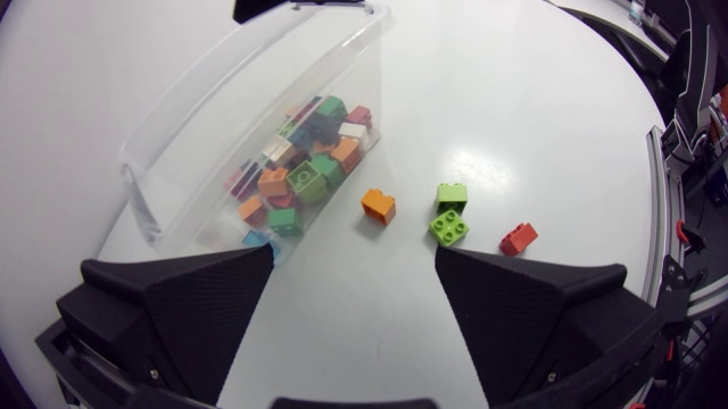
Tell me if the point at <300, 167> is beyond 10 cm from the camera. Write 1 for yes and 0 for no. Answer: 1
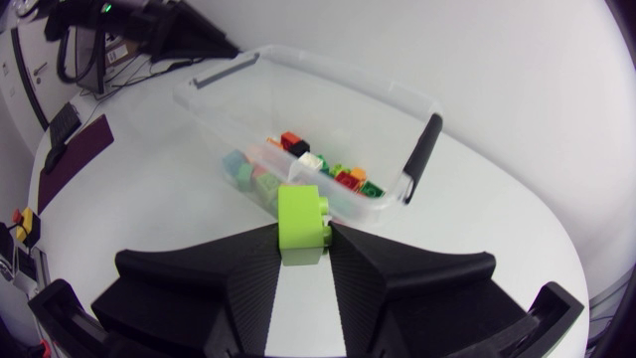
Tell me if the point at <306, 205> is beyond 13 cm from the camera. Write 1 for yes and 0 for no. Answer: 0
